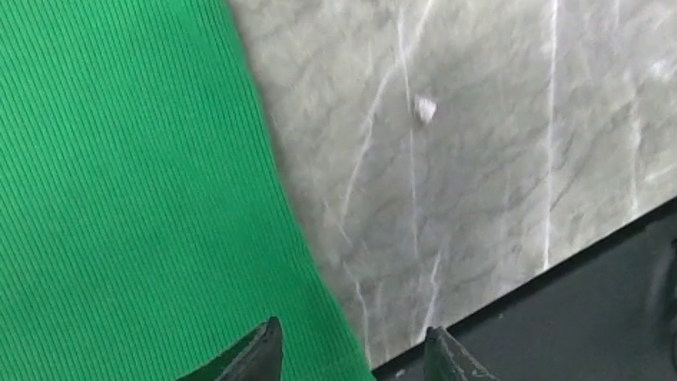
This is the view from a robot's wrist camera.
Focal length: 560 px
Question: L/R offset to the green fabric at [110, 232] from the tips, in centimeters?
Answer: 7.1 cm to the left.

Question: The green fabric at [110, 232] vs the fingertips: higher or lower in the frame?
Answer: The green fabric at [110, 232] is higher in the frame.

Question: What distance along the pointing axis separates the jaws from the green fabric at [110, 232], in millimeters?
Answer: Estimated 29 mm.

